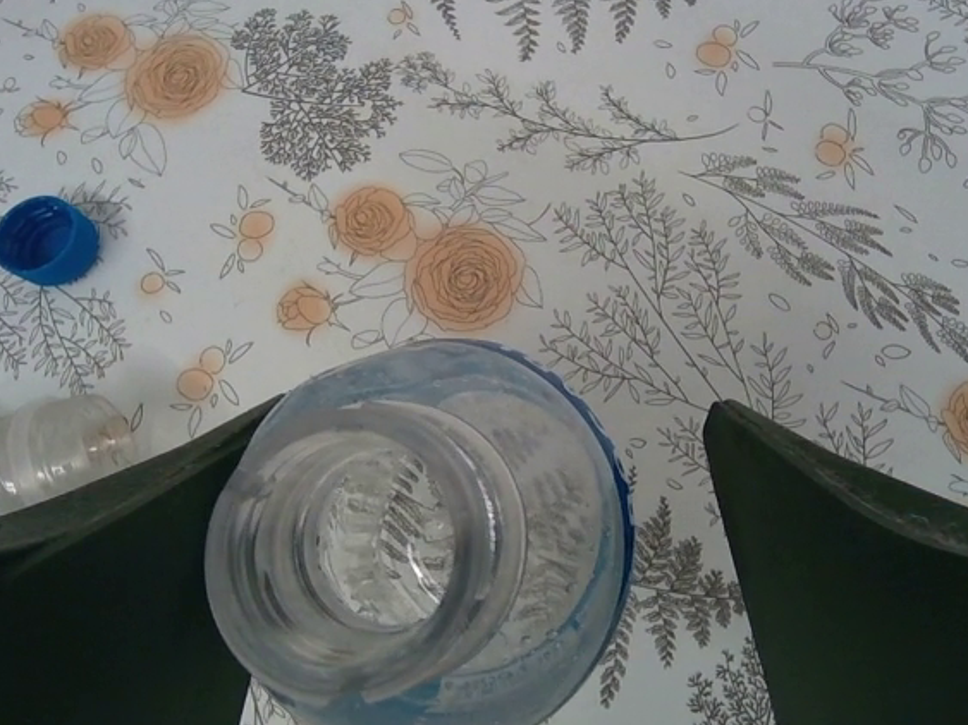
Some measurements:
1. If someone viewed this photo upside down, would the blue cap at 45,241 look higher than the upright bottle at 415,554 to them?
no
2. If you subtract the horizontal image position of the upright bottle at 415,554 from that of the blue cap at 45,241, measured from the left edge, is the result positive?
no
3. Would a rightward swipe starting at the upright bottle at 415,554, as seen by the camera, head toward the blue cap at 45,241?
no
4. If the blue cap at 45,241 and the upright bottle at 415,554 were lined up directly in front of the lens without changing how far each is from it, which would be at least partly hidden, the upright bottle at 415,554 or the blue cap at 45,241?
the blue cap
